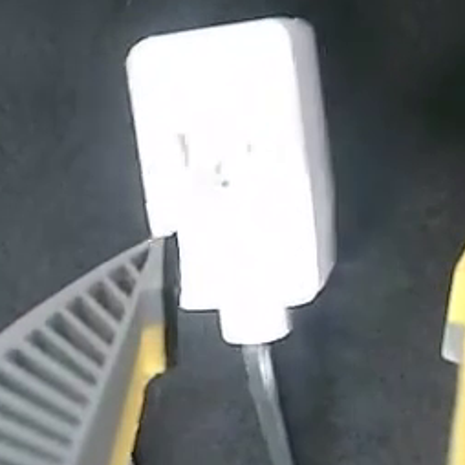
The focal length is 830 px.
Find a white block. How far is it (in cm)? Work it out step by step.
Pixel: (233, 154)
Opposite edges: (217, 26), (257, 342)
Size in pixels = sqrt((257 - 217)^2 + (342 - 26)^2) = 319 px
True size: about 5.9 cm
Depth = focal length * true size / size in pixels = 830 * 5.9 / 319 = 15.4 cm
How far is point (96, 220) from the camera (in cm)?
17.9
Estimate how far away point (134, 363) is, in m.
0.108
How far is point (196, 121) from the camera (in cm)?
14.7
